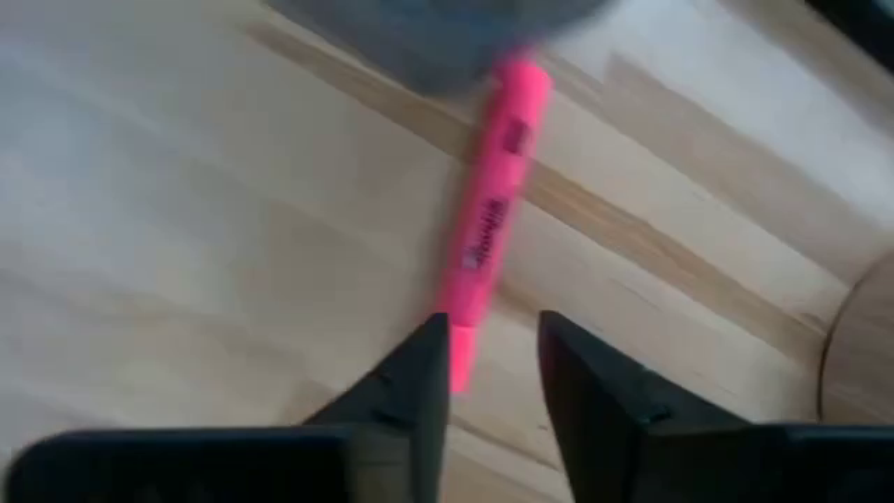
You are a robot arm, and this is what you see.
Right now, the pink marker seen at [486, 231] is 2.5 inches from the gripper tips.
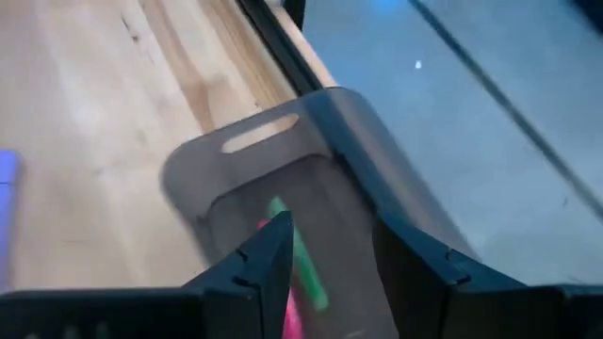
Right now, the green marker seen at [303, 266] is 5.1 inches from the gripper tips.
